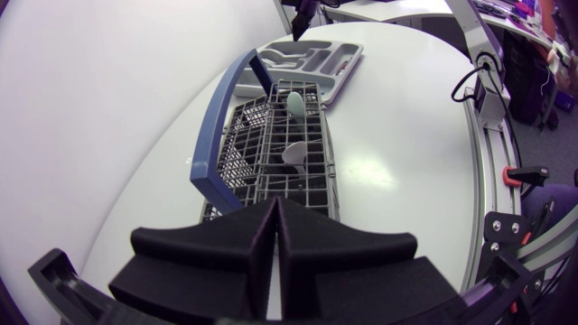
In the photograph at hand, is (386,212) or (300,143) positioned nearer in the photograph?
(300,143)

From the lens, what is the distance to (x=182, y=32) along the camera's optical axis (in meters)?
0.67

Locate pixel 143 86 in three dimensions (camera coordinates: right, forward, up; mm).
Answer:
(-489, 588, 218)

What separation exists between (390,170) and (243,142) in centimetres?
23.2

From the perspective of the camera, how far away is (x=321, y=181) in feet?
0.65

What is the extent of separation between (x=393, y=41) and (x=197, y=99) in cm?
75.0

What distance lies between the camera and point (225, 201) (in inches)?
5.42

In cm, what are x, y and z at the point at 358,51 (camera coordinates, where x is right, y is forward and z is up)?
(21.7, 50.0, 26.7)

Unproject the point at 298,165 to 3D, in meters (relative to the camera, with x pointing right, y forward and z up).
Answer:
(0.019, 0.209, -0.019)

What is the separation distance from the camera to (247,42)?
0.97m

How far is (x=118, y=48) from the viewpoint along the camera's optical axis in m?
0.47

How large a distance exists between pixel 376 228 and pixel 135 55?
2.712ft

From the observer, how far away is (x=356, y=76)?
18.96 inches

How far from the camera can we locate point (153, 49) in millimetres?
583

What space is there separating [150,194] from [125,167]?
8.53 inches

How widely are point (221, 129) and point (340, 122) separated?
30.2 centimetres

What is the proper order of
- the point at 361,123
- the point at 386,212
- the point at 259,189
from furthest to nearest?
the point at 361,123
the point at 386,212
the point at 259,189

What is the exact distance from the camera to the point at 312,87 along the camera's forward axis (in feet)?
0.98

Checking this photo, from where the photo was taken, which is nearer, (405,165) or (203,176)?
(203,176)

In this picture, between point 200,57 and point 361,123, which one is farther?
point 200,57

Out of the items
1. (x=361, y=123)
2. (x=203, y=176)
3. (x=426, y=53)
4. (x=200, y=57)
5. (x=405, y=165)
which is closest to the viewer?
(x=203, y=176)

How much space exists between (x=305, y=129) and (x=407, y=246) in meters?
0.21

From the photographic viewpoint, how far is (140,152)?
24.36 inches
